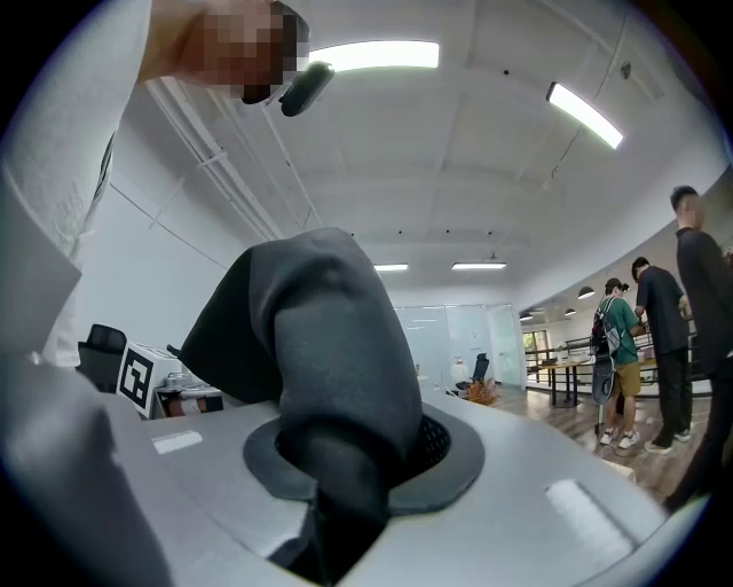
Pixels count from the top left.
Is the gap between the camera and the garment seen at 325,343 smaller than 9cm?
Yes.
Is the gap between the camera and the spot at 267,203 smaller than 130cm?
No.
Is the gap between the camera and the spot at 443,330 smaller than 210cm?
No.
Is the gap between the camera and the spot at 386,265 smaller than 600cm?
Yes.
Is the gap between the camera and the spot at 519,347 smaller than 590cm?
Yes.
